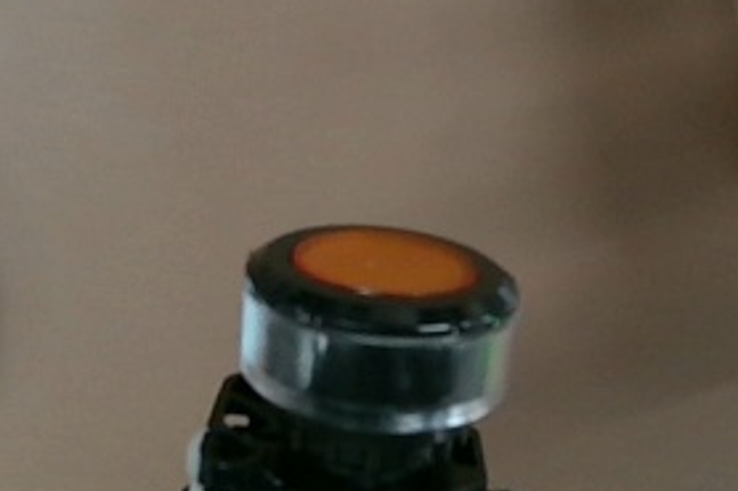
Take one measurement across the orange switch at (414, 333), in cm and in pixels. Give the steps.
Actual size ~ 3.0 cm
Edges: (243, 318), (510, 342)
Apparent size = sqrt((510 - 243)**2 + (342 - 318)**2) = 268 px
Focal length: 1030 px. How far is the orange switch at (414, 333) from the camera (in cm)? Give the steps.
Distance = focal length * actual size / apparent size = 1030 * 3.0 / 268 = 11.5 cm
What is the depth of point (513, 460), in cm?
50.4
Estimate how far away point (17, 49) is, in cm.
43.5
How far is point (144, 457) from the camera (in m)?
0.47
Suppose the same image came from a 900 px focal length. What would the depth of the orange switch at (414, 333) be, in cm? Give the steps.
Distance = focal length * actual size / apparent size = 900 * 3.0 / 268 = 10.1 cm
